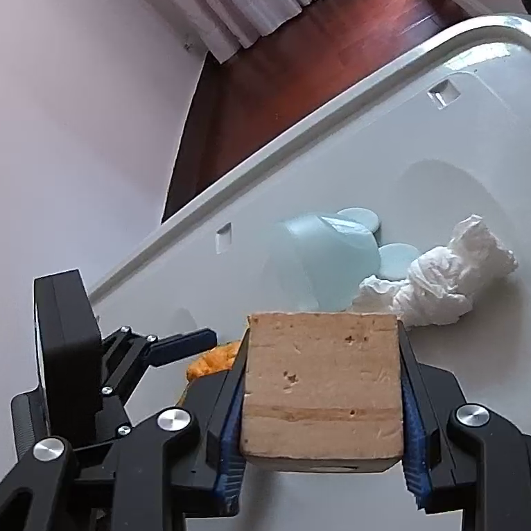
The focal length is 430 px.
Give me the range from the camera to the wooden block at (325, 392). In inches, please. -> About 3.2 inches.
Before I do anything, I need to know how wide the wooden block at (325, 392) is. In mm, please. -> About 32 millimeters.
